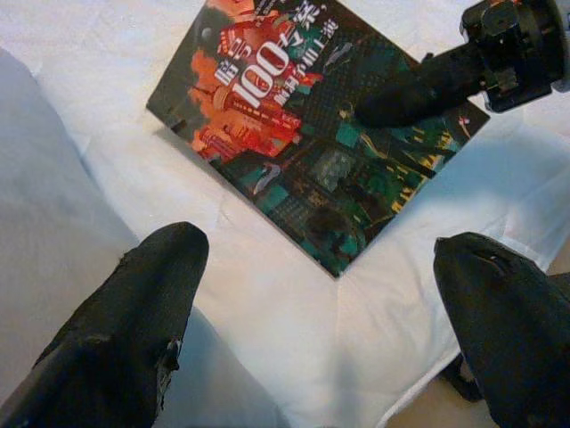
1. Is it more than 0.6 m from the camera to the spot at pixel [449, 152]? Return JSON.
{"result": false}
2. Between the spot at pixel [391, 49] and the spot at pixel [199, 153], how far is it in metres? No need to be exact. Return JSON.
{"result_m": 0.16}
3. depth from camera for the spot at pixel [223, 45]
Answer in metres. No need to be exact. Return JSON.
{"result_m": 0.27}
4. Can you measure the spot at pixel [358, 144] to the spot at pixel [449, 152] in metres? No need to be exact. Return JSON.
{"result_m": 0.06}
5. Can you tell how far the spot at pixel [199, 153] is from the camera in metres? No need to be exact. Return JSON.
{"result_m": 0.30}
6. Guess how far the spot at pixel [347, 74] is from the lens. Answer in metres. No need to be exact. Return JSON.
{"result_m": 0.25}
